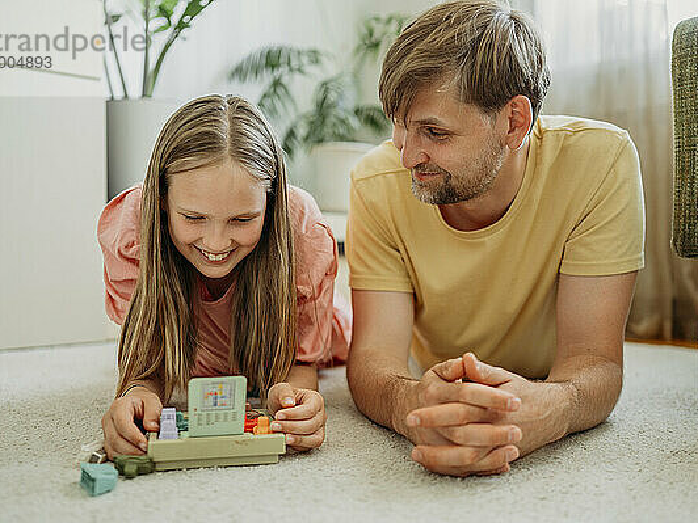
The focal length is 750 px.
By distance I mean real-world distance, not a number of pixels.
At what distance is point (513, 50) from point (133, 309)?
2.11ft

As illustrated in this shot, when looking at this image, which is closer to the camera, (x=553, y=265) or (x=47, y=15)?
(x=553, y=265)

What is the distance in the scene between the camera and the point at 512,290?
3.83 feet

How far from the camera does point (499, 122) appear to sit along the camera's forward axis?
1.04 meters

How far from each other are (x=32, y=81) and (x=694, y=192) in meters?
1.50

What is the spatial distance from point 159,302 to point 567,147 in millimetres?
643

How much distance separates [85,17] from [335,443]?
4.62ft

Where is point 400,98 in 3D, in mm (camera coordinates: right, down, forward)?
(70, -218, 1006)

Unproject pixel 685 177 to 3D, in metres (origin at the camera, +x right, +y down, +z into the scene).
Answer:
(0.48, -0.12, 1.06)

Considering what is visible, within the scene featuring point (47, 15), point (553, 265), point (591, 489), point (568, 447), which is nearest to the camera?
point (591, 489)

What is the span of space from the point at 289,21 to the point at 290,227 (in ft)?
6.33

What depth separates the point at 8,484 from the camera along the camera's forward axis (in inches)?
30.9

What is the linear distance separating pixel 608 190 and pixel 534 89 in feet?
0.59

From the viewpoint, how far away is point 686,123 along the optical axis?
1.06m

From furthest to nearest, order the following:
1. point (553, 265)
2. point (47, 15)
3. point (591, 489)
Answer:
point (47, 15)
point (553, 265)
point (591, 489)

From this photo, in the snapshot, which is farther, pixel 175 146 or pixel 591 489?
pixel 175 146

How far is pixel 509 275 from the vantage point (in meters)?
1.16

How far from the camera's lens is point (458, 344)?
125cm

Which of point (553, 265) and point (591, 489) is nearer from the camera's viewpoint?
point (591, 489)

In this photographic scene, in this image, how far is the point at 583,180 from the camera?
3.60ft

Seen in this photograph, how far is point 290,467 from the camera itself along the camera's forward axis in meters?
0.85

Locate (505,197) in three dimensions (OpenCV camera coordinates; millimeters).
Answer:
(237, -97, 1133)

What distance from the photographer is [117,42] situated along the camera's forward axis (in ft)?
7.57
